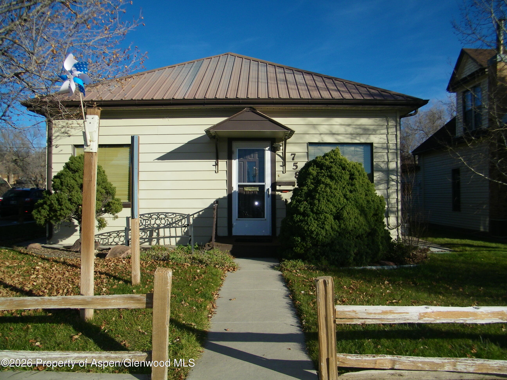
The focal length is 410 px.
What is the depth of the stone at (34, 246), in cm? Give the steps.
Edge pixels: (26, 247), (41, 246)
Physical size: about 29.5 cm
Size in the image = sqrt((41 - 26)^2 + (247 - 246)^2) = 15 px
Depth = focal length * physical size / size in the image = 410 * 29.5 / 15 = 806.3 cm
